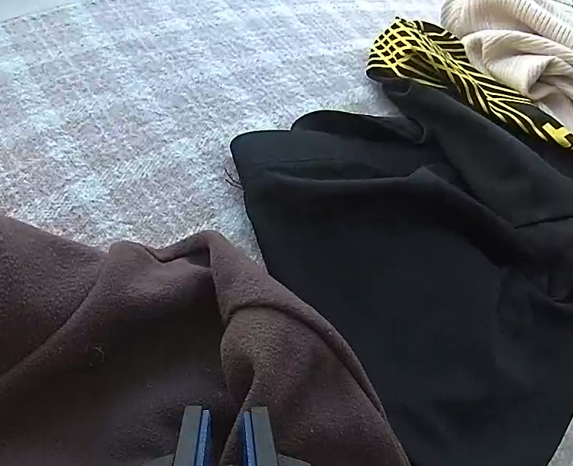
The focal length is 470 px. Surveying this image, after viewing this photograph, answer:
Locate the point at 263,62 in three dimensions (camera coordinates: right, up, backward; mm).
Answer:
(-11, 96, -253)

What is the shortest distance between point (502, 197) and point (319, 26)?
16.2cm

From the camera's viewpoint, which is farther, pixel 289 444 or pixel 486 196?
pixel 486 196

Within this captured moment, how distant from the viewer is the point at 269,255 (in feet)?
0.63

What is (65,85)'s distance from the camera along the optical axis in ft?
0.61

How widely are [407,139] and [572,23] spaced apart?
9.63 inches

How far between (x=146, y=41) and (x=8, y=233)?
139mm

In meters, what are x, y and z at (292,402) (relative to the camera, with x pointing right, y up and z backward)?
(0.002, -0.048, -0.128)

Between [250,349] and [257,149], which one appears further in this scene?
[257,149]

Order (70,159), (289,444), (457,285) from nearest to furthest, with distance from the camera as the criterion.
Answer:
1. (289,444)
2. (70,159)
3. (457,285)

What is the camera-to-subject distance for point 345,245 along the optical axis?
20.6 cm

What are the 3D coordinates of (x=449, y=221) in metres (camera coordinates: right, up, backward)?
(0.082, 0.007, -0.226)

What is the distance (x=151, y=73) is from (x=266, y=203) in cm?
8.7

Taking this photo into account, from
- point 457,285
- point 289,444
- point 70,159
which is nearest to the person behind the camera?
point 289,444

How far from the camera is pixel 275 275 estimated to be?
0.19 meters

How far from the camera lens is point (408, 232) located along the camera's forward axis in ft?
0.72

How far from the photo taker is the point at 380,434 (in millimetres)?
132

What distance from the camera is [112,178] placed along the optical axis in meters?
0.18

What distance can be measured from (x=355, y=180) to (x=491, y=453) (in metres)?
0.15

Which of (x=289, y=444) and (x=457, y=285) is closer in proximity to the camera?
(x=289, y=444)

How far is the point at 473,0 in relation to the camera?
0.33 metres

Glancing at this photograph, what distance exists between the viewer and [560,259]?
237mm

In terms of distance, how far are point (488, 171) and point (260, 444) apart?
0.22 meters
